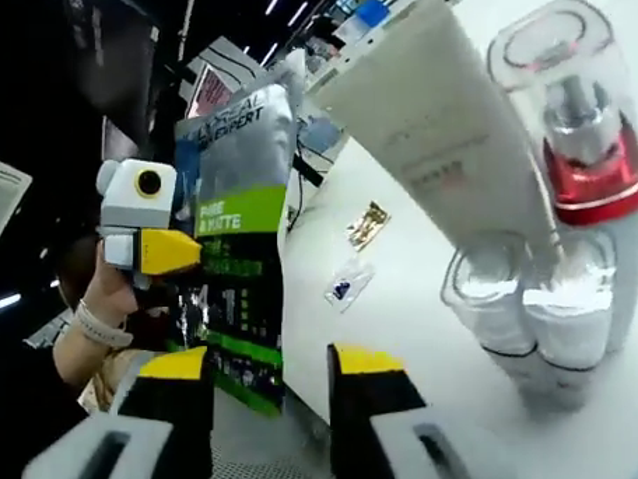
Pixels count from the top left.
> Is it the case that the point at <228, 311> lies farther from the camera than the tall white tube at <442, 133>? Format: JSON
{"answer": true}
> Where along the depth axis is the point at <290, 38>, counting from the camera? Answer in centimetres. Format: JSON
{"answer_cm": 469.1}
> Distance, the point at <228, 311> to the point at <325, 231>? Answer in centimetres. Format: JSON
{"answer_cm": 37.1}
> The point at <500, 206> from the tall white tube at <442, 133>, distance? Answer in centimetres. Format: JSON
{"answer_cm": 3.1}
